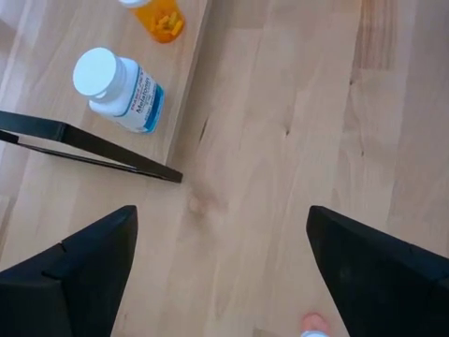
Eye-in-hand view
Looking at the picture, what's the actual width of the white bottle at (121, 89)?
51 millimeters

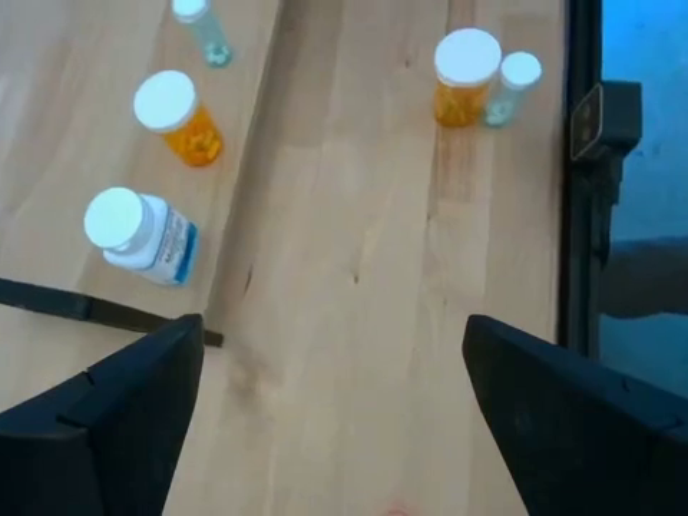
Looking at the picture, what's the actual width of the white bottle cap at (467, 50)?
45 millimeters

